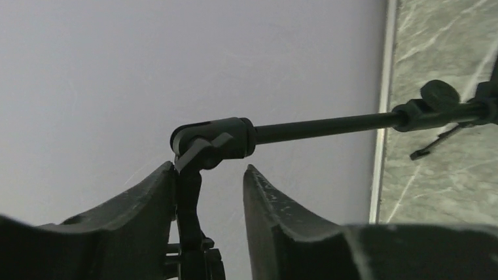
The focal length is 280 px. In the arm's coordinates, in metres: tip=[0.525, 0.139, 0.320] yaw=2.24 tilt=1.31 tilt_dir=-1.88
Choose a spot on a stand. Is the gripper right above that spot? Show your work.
Stand: pixel (325, 124)
Going straight down, the gripper lands at: (488, 160)
Offset right in the image ≈ 0.016 m (as if seen from straight overhead; perspective puts the point's pixel left of the landing spot)
Offset up in the image ≈ 0.025 m
Image right, in the arm's axes = (cos(yaw), sin(yaw)) = (cos(2.24), sin(2.24)) = (-0.620, 0.784)
Image up, in the arm's axes = (-sin(yaw), cos(yaw)) = (-0.784, -0.620)
Move = offset right · image right + offset up · image up = 0.016 · (-0.620, 0.784) + 0.025 · (-0.784, -0.620) = (-0.030, -0.003) m
Target = tip + move = (0.525, 0.139) + (-0.030, -0.003) = (0.495, 0.136) m
Distance to move = √((-0.030)² + (-0.003)²) = 0.030 m
Lined up (within 0.02 m)? 0.030 ≥ 0.02, so no
